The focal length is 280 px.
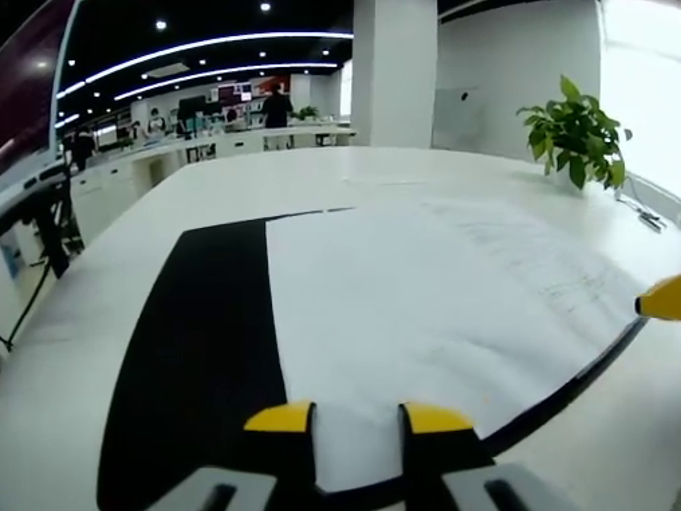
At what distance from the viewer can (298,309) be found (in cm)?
18.2

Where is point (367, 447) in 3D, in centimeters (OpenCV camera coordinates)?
(1.1, 8.0, 9.8)

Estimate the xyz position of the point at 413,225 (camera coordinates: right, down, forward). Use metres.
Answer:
(0.077, -0.032, 0.292)

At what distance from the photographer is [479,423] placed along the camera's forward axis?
3.99 inches

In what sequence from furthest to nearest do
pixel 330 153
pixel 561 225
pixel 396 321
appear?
pixel 330 153
pixel 561 225
pixel 396 321

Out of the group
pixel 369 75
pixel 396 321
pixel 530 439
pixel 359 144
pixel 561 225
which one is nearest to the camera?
pixel 530 439

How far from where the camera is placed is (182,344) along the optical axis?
15.2 cm

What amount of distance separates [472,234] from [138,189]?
8.425 ft

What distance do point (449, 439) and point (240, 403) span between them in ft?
0.33

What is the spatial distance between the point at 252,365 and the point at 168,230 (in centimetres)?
27.2

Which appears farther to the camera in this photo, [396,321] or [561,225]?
[561,225]

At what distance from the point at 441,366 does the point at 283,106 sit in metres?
4.67

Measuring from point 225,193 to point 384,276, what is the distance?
36.2 centimetres

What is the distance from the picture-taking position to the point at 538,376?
116 mm

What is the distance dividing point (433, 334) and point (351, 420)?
7.2 cm

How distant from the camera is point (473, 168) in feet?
2.43

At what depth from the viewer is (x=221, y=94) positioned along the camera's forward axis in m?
3.98

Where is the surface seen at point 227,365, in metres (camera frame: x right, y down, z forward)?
(-0.064, 0.060, 0.140)

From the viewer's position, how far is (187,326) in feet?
0.55

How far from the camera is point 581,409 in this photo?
96mm

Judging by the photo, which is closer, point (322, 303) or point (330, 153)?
point (322, 303)

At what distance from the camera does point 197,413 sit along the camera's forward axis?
0.11 metres

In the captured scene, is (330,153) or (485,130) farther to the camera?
(485,130)
